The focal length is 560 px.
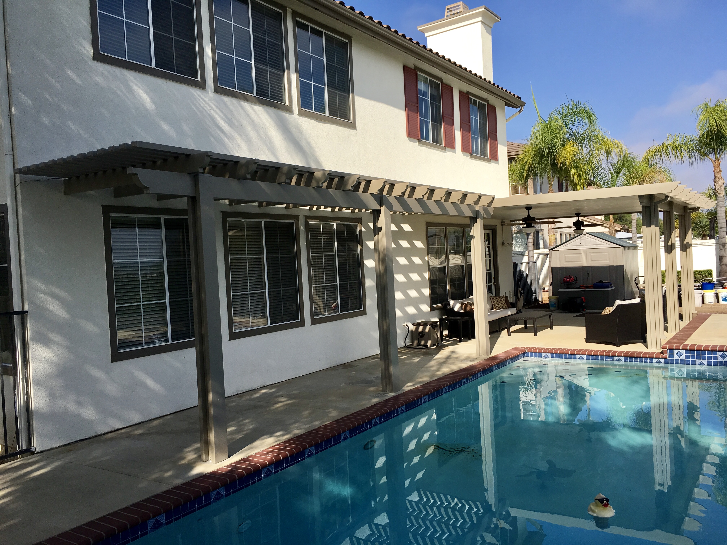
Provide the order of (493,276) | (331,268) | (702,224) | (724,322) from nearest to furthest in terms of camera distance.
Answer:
(331,268) < (724,322) < (493,276) < (702,224)

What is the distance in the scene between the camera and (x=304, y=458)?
228 inches

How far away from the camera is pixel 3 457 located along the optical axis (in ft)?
18.4

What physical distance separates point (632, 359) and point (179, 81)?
28.0ft

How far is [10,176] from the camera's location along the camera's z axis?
568 cm

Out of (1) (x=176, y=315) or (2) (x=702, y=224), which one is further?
(2) (x=702, y=224)

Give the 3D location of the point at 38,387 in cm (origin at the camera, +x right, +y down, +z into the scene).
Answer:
(-335, 118, 579)

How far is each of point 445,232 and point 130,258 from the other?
8.21m

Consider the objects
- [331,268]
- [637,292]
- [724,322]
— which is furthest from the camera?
[637,292]

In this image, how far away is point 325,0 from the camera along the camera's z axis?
8.62 metres

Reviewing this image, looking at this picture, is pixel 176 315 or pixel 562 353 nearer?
pixel 176 315

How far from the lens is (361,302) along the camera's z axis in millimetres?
10695

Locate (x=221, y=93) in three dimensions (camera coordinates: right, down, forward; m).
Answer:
(-1.90, -2.40, 7.54)

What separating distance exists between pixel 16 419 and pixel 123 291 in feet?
5.69

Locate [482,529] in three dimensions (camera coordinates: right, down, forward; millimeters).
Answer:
(966, 2085, 4570)

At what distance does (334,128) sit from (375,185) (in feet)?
8.39

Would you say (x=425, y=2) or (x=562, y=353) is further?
(x=425, y=2)

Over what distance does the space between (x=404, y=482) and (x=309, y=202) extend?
126 inches

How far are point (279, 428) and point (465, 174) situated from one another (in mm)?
8701

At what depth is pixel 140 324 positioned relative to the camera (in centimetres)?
692

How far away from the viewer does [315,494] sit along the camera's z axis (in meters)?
5.30

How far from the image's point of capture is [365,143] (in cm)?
1026

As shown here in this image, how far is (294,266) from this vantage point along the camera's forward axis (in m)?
9.23
